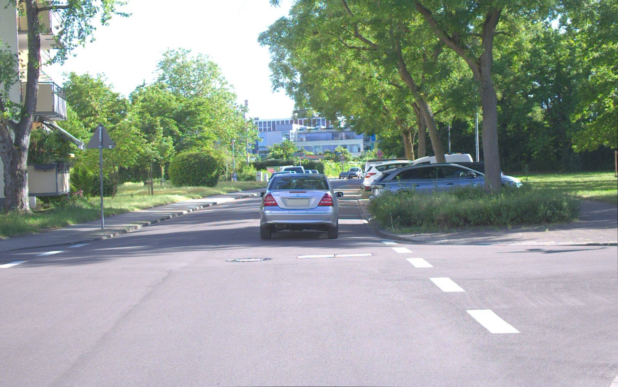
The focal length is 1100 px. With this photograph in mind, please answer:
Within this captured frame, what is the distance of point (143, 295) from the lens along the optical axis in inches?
543

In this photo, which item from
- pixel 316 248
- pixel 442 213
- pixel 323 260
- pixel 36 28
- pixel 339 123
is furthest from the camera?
pixel 339 123

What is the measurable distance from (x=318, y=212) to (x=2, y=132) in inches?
615

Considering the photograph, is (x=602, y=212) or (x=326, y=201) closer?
(x=326, y=201)

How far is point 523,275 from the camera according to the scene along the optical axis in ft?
48.2

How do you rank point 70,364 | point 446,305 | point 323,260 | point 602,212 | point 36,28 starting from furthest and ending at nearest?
1. point 36,28
2. point 602,212
3. point 323,260
4. point 446,305
5. point 70,364

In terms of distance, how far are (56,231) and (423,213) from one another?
427 inches

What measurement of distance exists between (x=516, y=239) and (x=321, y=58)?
85.1 feet

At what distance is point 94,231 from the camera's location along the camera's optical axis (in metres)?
30.8

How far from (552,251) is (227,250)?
614 centimetres

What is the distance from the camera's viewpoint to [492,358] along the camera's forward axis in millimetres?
8787

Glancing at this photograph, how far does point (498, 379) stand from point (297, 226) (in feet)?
48.6

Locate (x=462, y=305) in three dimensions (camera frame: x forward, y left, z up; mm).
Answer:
(12077, -1701, -1257)

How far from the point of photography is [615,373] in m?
8.20

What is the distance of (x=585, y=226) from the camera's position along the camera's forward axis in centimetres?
2421

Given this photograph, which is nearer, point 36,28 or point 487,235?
point 487,235

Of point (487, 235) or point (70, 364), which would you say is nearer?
point (70, 364)

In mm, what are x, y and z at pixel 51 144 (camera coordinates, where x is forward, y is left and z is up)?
(37980, 8819, 1523)

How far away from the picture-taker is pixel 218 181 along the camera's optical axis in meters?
79.9

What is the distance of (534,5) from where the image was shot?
27.2 meters

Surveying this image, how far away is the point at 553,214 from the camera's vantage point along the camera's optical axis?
24530 mm

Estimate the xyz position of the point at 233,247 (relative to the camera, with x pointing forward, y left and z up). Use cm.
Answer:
(2198, 146, -114)

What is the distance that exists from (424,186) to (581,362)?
2116cm
